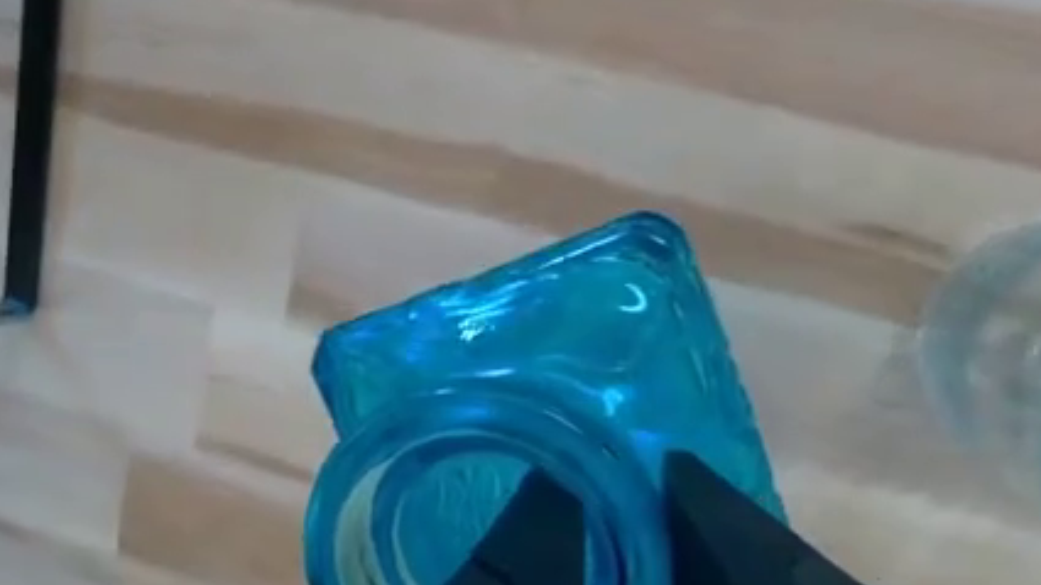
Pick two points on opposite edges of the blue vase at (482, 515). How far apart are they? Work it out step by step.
Real size ≈ 6.6 cm
Edge pixels: (310, 581), (750, 414)
Apparent size = √((750 - 310)² + (581 - 414)²) = 471 px
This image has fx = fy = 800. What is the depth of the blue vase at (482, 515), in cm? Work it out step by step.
Depth = focal length · real size / apparent size = 800 · 6.6 / 471 = 11.2 cm
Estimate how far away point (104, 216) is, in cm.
23.5
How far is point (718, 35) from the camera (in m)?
0.199
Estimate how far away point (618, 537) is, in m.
0.094
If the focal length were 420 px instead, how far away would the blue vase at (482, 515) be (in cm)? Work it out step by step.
Depth = focal length · real size / apparent size = 420 · 6.6 / 471 = 5.9 cm
